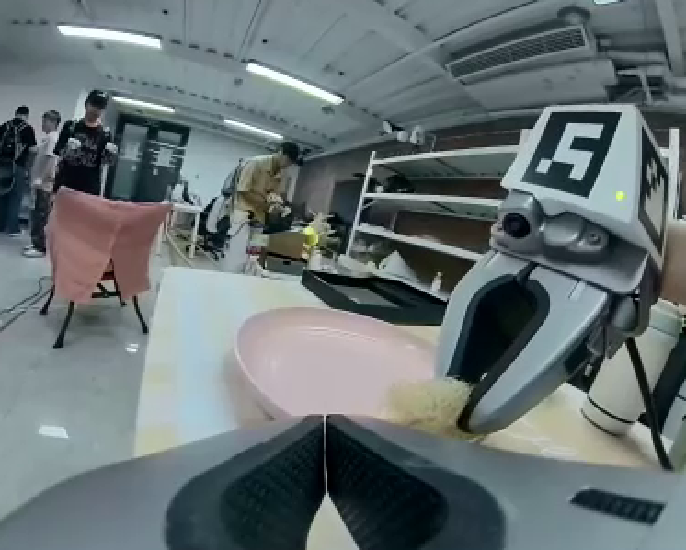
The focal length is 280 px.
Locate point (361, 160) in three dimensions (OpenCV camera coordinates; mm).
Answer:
(320, -1903, 4447)

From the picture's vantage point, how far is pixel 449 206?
8.678 feet

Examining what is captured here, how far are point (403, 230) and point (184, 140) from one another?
178.58 inches

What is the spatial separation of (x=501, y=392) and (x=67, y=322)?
1.811 meters

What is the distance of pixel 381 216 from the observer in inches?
152.19

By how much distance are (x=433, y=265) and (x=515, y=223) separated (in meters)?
2.875

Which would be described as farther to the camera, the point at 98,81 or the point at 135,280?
the point at 98,81

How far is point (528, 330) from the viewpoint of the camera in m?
0.138

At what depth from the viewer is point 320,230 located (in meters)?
1.543

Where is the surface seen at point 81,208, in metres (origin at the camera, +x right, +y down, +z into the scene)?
(-1.203, -0.317, 0.960)

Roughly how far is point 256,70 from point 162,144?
3262mm

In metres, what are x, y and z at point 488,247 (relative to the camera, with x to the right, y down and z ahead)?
(1.407, -0.269, 2.542)

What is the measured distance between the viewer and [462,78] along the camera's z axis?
7.008ft

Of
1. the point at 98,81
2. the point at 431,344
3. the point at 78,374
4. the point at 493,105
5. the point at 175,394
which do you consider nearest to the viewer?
the point at 175,394

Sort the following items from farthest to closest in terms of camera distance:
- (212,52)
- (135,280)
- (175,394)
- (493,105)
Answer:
(212,52) > (493,105) > (135,280) > (175,394)

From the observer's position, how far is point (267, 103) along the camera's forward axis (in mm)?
4383

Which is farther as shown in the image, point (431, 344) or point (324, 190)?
point (324, 190)

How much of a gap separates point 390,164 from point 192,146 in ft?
13.186

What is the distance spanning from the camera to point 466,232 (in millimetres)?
2782

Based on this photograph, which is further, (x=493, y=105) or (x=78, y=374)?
(x=493, y=105)

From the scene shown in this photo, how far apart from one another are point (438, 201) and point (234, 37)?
3.002 metres

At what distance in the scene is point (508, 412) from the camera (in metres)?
0.129

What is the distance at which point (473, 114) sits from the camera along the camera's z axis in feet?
8.999
